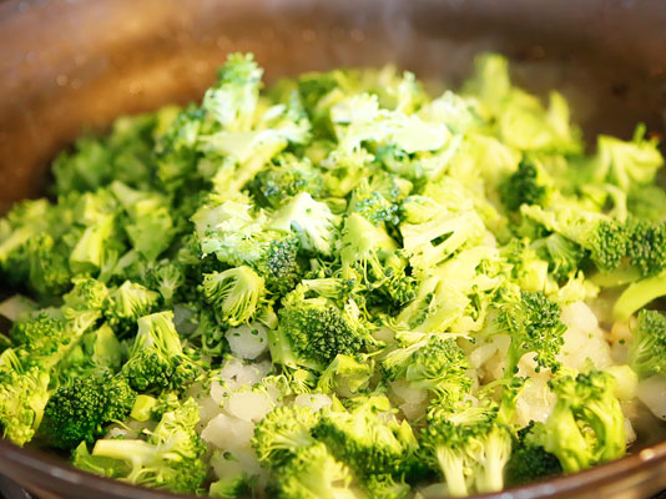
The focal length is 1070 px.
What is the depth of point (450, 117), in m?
0.365
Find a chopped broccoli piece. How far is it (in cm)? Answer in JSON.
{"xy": [583, 422], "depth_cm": 28.8}
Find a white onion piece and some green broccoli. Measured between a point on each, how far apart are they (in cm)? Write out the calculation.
White onion piece: pixel (664, 398), depth ≈ 31.3 cm
Green broccoli: pixel (162, 453), depth ≈ 28.9 cm
Gap in the image plane ≈ 14.3 cm
Depth gap = 31.3 - 28.9 = 2.4 cm
Straight-line distance = √(gap in the image plane² + depth gap²) = √(14.3² + 2.4²) = 14.5 cm
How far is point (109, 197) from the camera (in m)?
0.379
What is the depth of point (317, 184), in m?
0.341
